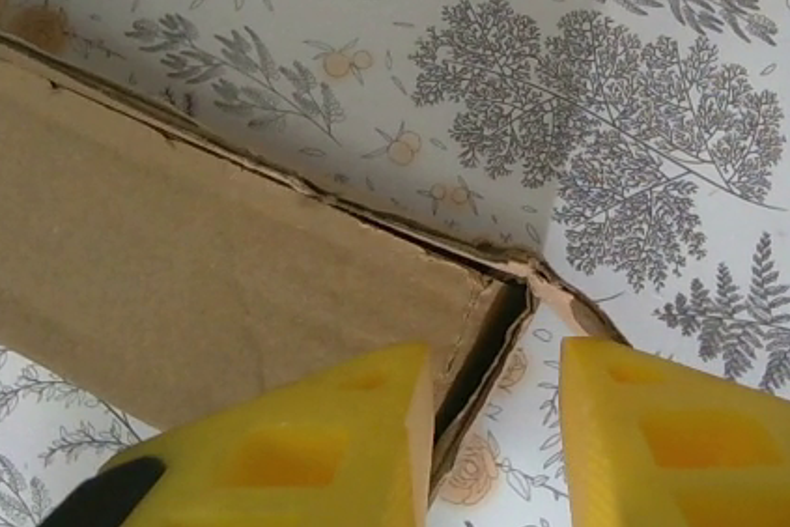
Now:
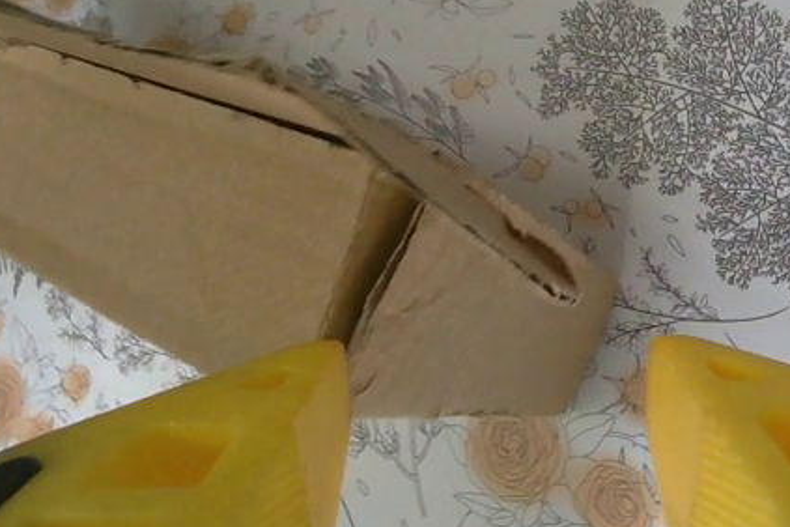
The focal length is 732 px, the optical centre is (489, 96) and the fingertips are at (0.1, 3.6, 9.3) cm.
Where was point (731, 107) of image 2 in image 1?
[591, 114]
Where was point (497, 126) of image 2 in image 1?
[369, 108]
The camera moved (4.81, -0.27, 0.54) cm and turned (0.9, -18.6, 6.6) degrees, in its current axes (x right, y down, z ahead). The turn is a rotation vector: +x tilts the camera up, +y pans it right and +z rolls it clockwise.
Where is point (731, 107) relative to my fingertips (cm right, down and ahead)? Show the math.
Same point in image 1: (591, 114)
Lens distortion: small
With the camera's turn undone = (591, 114) rotated by (-0.9, 18.6, -6.6) degrees = (856, 100)
Shift in x = 856 - 731 = 125 px
Pixels from centre = 856 - 489 = 367 px
Depth = (focal length * move right - pixels from centre * move ahead) / shift = (732 * 4.81 - 367 * 0.54) / 125 = (3520.92 - 198.18) / 125 = 3322.74 / 125 = 26.6 cm
Right of the camera = (x - centre x) * depth / focal length = (731 - 489) * 26.6 / 732 = 8.8 cm
Down from the camera = (y - centre y) * depth / focal length = (107 - 96) * 26.6 / 732 = 0.4 cm
From the fingertips = (right, down, depth) - fingertips = (8.8, 0.4, 26.6) - (0.1, 3.6, 9.3) = (8.7, -3.2, 17.3) cm
Would closing now pinch that exact spot? no
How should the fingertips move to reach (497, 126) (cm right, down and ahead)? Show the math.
Same point in image 1: (369, 108)
Lens distortion: small
With the camera's turn undone = (369, 108) rotated by (-0.9, 18.6, -6.6) degrees = (611, 120)
Shift in x = 611 - 497 = 114 px
Pixels from centre = 611 - 489 = 122 px
Depth = (focal length * move right - pixels from centre * move ahead) / shift = (732 * 4.81 - 122 * 0.54) / 114 = (3520.92 - 65.88) / 114 = 3455.04 / 114 = 30.3 cm
Right of the camera = (x - centre x) * depth / focal length = (497 - 489) * 30.3 / 732 = 0.3 cm
Down from the camera = (y - centre y) * depth / focal length = (126 - 96) * 30.3 / 732 = 1.2 cm
From the fingertips = (right, down, depth) - fingertips = (0.3, 1.2, 30.3) - (0.1, 3.6, 9.3) = (0.2, -2.4, 21.0) cm
Would closing now pinch that exact spot? no
